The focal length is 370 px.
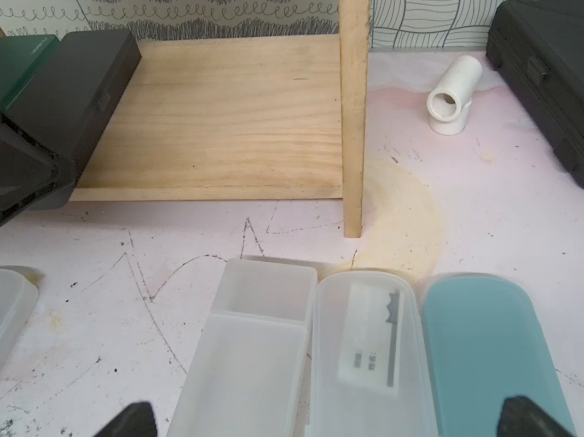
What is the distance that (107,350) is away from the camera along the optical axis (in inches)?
11.31

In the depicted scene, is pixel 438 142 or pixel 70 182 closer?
pixel 70 182

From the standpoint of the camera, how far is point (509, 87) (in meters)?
0.40

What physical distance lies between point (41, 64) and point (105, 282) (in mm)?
206

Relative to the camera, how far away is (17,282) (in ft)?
1.03

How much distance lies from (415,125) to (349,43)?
9.15 inches

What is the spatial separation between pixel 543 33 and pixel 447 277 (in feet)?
0.87

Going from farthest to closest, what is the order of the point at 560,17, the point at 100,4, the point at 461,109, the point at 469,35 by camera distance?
the point at 100,4, the point at 469,35, the point at 560,17, the point at 461,109

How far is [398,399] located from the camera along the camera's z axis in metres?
0.22

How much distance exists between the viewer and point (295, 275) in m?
0.27

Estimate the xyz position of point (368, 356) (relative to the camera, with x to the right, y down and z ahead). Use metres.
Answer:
(0.052, 0.085, 0.241)

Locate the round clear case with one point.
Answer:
(365, 399)

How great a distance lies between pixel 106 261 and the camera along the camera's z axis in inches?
13.17

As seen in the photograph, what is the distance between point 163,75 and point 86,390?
26.4 centimetres

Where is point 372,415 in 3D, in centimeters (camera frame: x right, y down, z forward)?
(5.0, 11.1, 22.1)

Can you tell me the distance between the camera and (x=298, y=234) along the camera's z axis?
0.33 meters

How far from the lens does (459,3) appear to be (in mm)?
451

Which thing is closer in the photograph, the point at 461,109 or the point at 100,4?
the point at 461,109

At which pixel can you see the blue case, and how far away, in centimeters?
(491, 399), 21.8 centimeters
